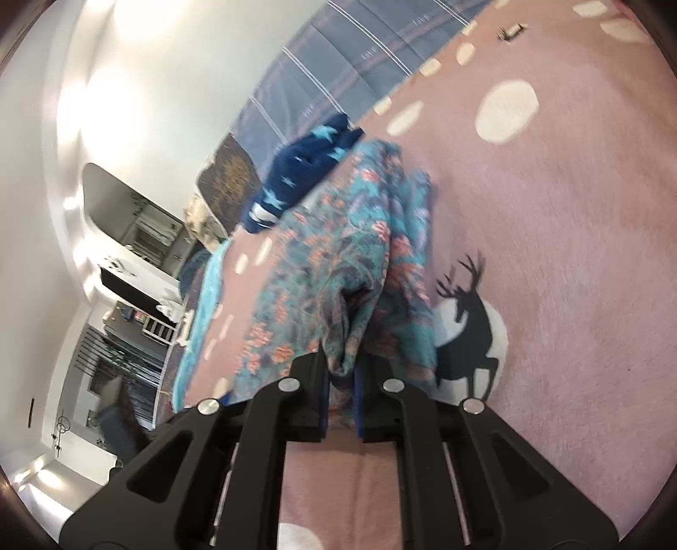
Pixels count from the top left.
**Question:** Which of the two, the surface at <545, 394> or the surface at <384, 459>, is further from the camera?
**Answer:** the surface at <384, 459>

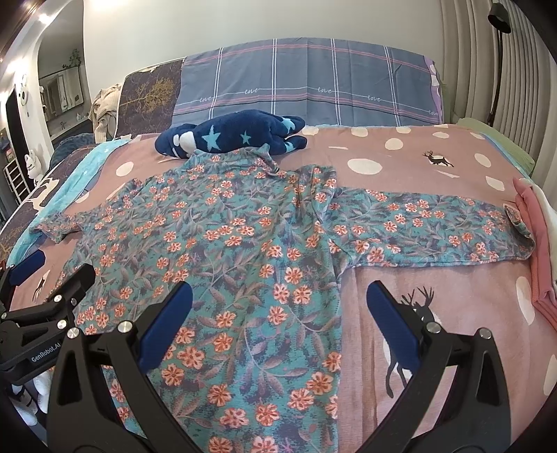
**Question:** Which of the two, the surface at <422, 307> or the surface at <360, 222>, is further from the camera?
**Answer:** the surface at <360, 222>

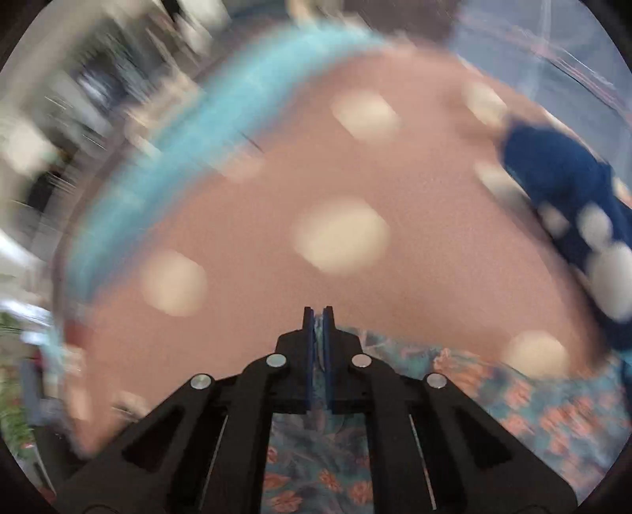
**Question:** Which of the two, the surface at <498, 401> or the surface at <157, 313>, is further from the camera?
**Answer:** the surface at <157, 313>

